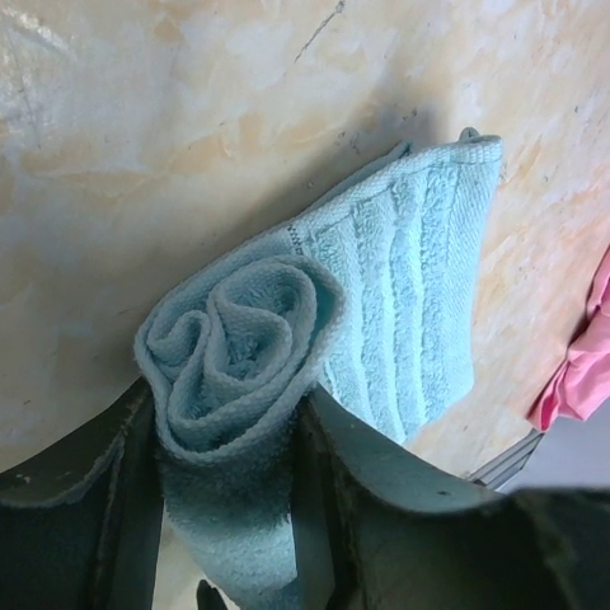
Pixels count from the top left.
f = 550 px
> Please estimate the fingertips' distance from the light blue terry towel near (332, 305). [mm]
Something like 35mm.
